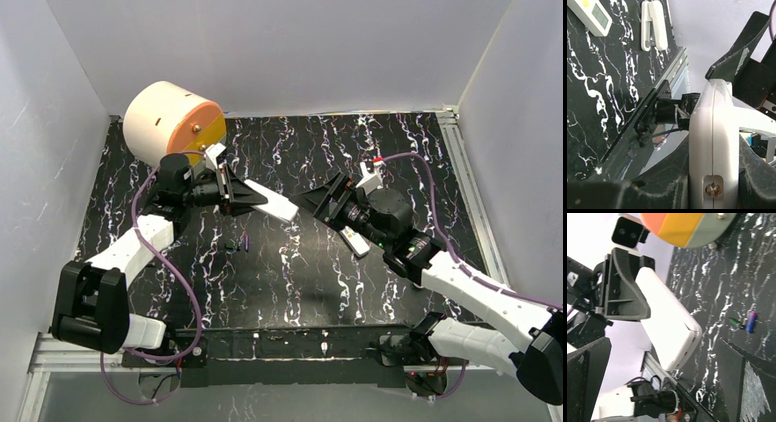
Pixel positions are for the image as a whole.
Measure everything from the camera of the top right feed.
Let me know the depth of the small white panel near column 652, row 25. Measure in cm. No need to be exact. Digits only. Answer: 56
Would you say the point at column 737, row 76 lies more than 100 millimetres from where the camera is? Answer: Yes.
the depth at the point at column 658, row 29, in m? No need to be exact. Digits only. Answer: 0.54
